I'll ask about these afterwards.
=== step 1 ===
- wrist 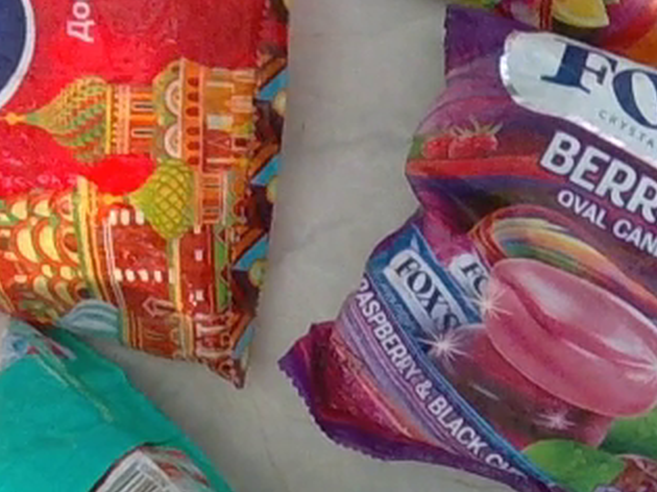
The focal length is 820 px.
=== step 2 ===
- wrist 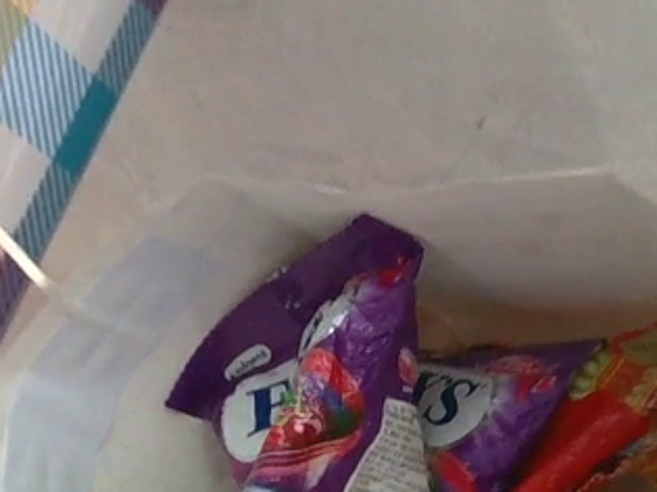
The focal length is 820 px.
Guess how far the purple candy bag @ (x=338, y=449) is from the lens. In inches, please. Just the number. 9
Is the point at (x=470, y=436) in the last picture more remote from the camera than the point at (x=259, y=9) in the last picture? No.
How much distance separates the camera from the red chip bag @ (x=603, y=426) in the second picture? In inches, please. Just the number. 10
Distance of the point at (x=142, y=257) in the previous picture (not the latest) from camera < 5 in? No.
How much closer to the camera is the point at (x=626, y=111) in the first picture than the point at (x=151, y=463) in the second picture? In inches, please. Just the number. 3
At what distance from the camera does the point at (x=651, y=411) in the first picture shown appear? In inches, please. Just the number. 8
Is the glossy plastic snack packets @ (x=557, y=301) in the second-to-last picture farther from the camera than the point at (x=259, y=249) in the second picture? No.
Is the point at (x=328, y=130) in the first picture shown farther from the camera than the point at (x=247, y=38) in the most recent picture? No.
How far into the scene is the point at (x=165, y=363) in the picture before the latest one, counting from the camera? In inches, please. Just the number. 11
